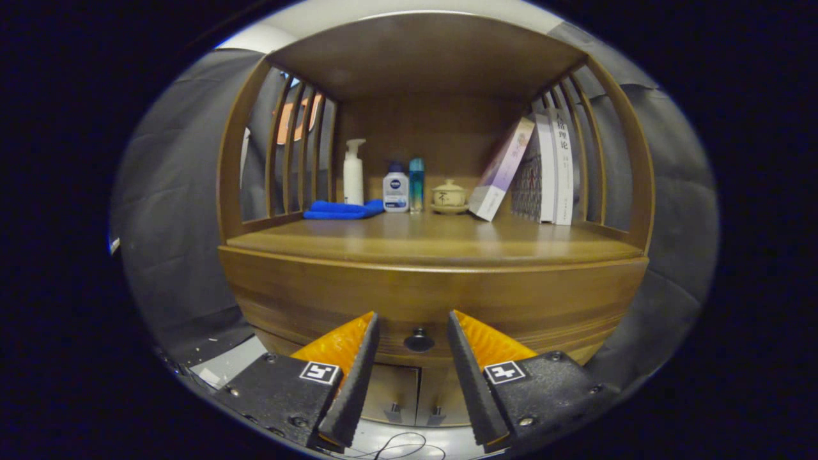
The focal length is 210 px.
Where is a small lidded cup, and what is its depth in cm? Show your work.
Location: (448, 193)
Opposite edges: (432, 196), (466, 196)
Span in pixels = 466 - 432 = 34 px
True span ≈ 7.3 cm
Distance = focal length × true span / span in pixels = 210 × 7.3 / 34 = 45.1 cm
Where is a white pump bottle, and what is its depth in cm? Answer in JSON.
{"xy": [353, 173], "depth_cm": 43.2}
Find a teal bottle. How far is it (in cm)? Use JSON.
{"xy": [416, 184], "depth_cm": 45.6}
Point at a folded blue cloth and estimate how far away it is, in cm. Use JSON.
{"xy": [343, 210], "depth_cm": 37.1}
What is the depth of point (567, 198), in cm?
30.0
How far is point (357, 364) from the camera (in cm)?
7.7
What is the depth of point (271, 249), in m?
0.172
